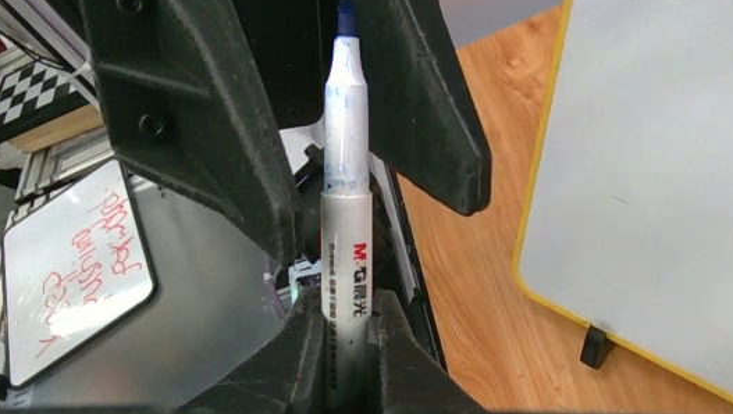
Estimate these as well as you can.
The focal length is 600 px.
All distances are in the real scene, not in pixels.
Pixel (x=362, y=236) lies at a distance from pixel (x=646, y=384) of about 40.3 centimeters.
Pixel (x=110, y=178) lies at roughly 85.7 centimeters from the camera.
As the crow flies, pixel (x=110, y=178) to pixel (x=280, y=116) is 76.0 centimeters.
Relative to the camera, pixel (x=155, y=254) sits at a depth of 73.5 centimeters.
